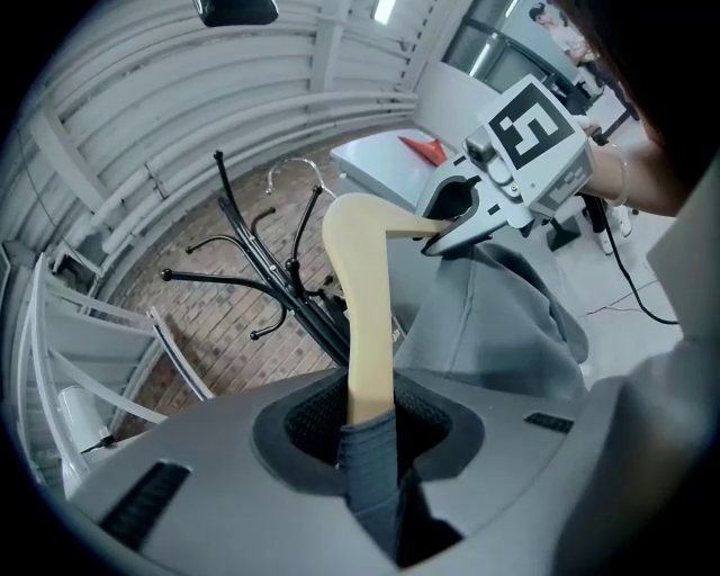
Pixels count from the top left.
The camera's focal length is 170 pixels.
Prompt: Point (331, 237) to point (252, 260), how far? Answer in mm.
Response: 320 millimeters

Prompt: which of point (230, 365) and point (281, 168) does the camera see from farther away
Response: point (281, 168)

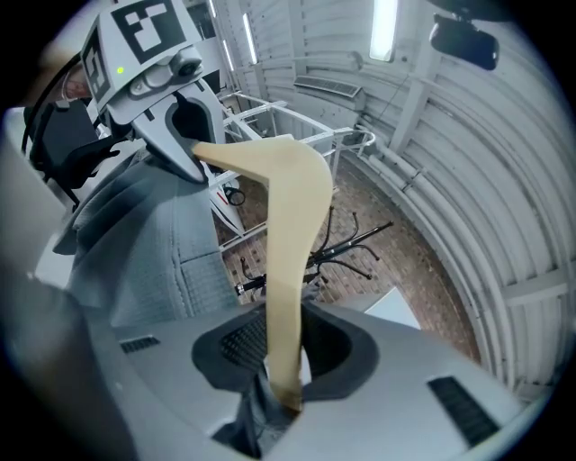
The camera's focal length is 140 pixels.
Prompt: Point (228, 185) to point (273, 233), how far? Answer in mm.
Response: 1159 millimeters

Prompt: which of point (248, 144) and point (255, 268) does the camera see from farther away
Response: point (255, 268)

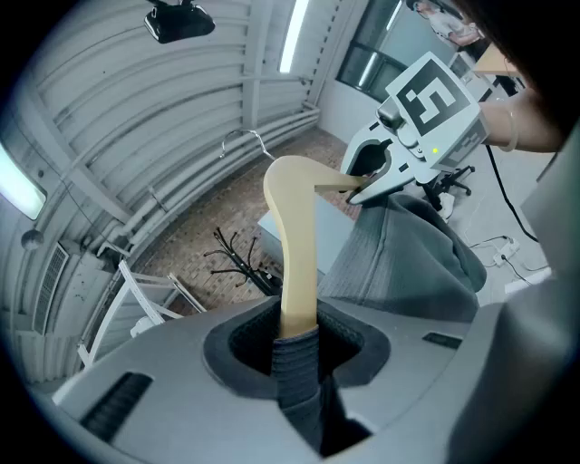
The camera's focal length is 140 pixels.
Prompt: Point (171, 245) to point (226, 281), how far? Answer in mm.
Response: 742 millimeters

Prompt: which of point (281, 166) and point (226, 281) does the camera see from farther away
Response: point (226, 281)

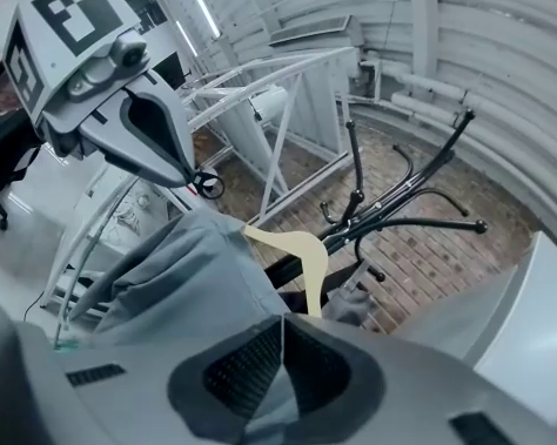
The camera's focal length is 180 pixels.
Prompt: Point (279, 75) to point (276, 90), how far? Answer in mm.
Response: 303 millimeters

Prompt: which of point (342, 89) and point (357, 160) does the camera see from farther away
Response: point (342, 89)

